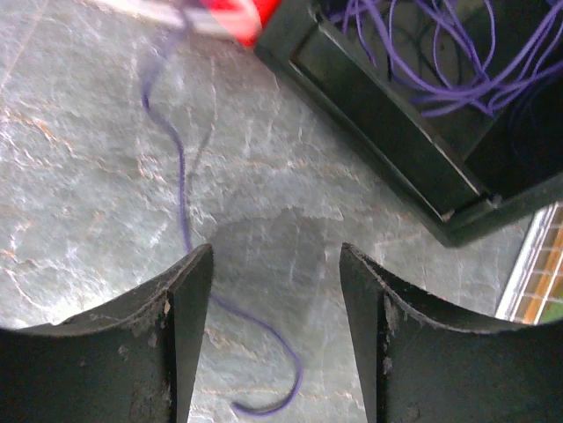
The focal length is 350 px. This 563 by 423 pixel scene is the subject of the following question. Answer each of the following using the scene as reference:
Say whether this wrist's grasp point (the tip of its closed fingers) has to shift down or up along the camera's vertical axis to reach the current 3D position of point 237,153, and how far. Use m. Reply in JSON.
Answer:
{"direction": "up", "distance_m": 0.045}

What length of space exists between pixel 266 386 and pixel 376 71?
14.1cm

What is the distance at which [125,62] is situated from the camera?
153mm

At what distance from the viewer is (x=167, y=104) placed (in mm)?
155

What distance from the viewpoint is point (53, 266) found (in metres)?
0.141

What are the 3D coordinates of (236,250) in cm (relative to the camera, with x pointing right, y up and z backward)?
(-2.0, -1.8, -15.6)

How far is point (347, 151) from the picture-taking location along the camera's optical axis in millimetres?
171

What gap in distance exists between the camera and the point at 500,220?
5.12 inches

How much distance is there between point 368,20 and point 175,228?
13.1 centimetres

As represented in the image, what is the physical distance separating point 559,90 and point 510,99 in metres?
0.020

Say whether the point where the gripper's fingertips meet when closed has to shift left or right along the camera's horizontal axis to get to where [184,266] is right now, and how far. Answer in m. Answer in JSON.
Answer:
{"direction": "left", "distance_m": 0.030}

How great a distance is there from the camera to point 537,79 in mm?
182

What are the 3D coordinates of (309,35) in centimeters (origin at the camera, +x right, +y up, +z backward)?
(1.1, 6.5, -12.6)

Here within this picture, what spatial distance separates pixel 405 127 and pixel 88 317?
119 mm

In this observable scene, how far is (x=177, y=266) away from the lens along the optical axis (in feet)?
0.386

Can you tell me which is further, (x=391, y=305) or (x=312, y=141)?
(x=312, y=141)

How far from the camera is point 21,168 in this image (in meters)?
0.142

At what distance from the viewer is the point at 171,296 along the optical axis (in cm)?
9.3

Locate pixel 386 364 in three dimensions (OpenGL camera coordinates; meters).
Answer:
(0.027, -0.039, -0.087)

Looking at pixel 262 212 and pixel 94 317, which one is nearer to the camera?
pixel 94 317

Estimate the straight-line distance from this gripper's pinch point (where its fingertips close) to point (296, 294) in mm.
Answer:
25

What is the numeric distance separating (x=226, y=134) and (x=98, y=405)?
0.399ft

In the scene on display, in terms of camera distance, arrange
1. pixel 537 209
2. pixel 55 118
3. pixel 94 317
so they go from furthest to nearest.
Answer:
1. pixel 55 118
2. pixel 537 209
3. pixel 94 317

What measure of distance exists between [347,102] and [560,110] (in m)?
0.114

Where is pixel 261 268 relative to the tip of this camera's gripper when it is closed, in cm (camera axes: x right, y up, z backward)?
(-0.6, -0.8, -0.9)

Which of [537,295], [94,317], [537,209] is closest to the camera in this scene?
[94,317]

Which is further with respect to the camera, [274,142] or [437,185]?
[274,142]
